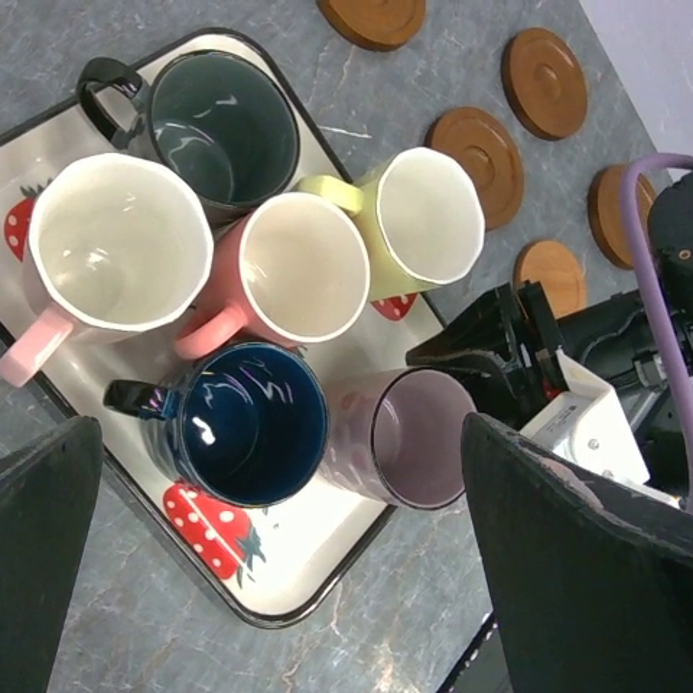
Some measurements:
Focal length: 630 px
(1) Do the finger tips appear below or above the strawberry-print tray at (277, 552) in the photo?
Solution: In the photo, the finger tips are above the strawberry-print tray at (277, 552).
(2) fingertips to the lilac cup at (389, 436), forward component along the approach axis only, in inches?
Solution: About 6.2 in along the axis.
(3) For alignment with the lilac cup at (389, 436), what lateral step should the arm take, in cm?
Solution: Approximately 7.8 cm to the right.
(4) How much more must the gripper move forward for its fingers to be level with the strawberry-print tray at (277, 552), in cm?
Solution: Close to 8.2 cm.
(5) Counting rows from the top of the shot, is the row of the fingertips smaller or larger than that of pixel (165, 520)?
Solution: The row number is smaller for the fingertips.
